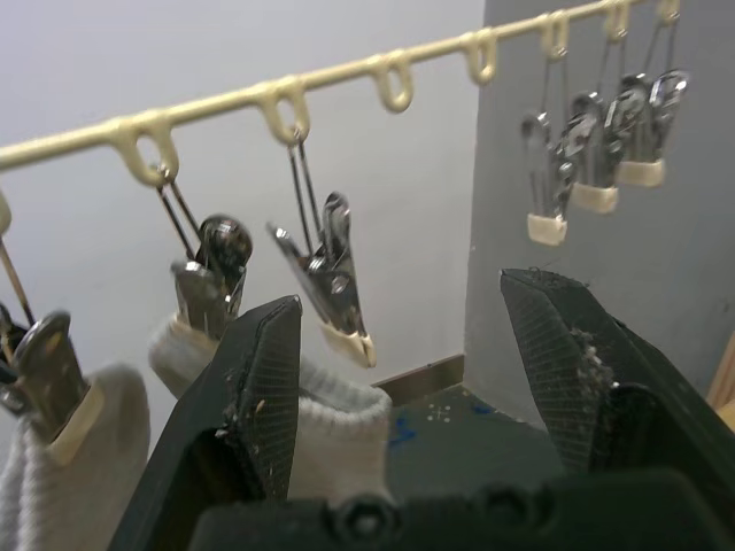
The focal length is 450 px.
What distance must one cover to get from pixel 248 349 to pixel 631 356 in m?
0.061

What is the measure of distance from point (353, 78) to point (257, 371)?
101 mm

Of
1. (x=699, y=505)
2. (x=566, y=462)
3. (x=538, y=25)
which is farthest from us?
(x=538, y=25)

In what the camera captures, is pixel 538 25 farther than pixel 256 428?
Yes

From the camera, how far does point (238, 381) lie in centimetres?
7.1

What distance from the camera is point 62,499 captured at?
0.400 ft

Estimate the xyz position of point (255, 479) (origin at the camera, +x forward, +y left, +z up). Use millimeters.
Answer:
(67, 17, -31)

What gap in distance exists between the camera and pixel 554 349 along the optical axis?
0.078 meters

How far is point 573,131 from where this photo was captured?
7.49 inches

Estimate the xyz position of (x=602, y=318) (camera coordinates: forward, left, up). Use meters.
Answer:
(0.074, -0.038, -0.008)

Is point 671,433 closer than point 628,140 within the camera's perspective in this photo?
Yes

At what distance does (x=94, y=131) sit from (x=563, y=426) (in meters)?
0.124

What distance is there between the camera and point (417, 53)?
14.5 cm

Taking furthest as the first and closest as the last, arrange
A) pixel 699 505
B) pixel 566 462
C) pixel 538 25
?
pixel 538 25, pixel 566 462, pixel 699 505

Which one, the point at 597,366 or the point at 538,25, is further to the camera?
the point at 538,25

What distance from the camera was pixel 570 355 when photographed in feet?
0.235

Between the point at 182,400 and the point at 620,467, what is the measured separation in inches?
2.71

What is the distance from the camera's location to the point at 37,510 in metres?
0.117

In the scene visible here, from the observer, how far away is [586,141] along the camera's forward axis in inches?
7.84

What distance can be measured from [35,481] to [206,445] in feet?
0.292

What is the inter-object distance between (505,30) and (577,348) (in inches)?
5.30

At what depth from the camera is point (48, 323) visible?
0.356 feet

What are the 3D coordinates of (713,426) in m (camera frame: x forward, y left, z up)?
(0.060, -0.046, -0.021)
